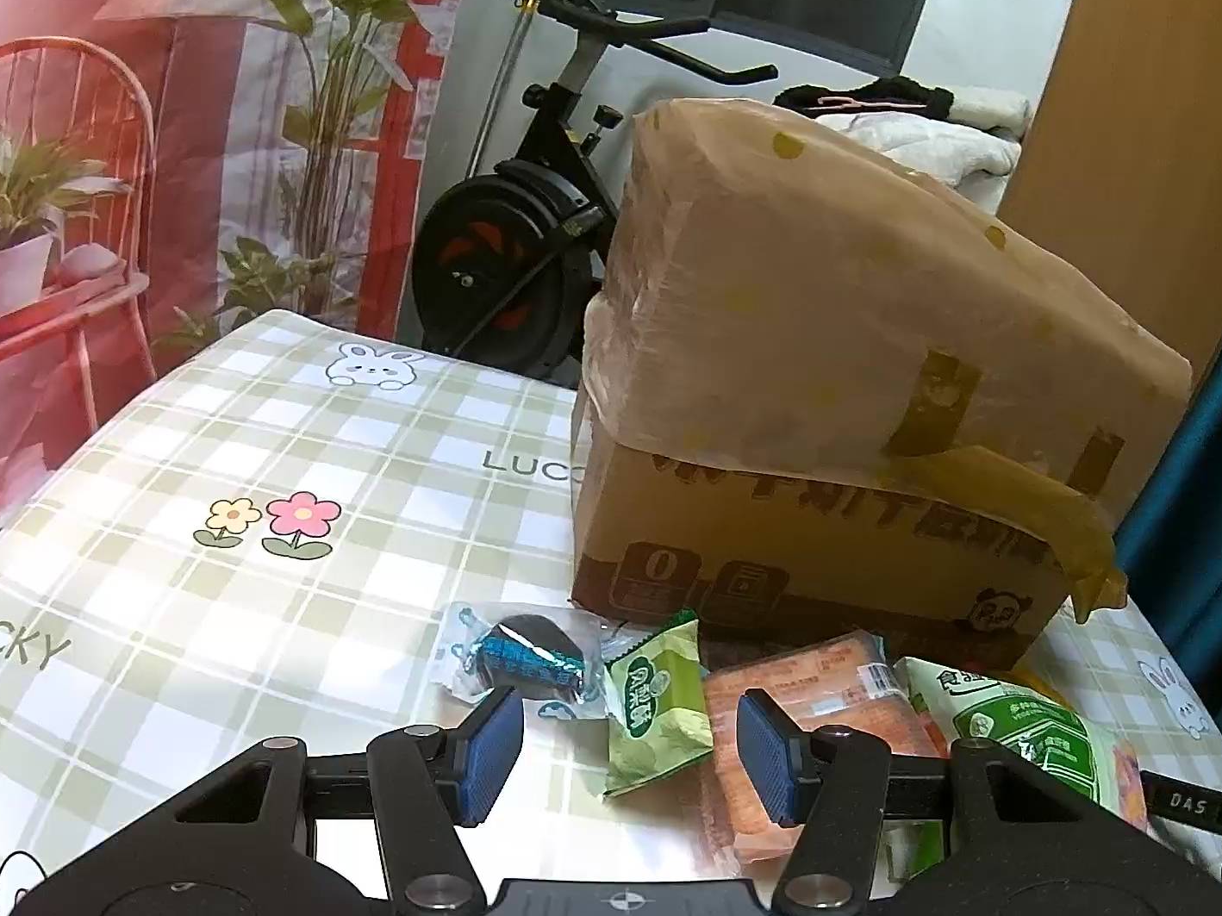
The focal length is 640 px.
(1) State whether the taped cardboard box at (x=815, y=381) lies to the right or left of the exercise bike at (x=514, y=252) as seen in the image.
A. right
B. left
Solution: A.
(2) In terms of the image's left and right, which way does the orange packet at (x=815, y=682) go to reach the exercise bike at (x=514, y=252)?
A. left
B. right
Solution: A.
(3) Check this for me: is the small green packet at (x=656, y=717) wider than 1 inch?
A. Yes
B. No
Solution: A.
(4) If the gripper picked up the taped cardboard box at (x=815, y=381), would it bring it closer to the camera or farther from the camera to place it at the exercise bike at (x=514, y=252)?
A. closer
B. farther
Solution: B.
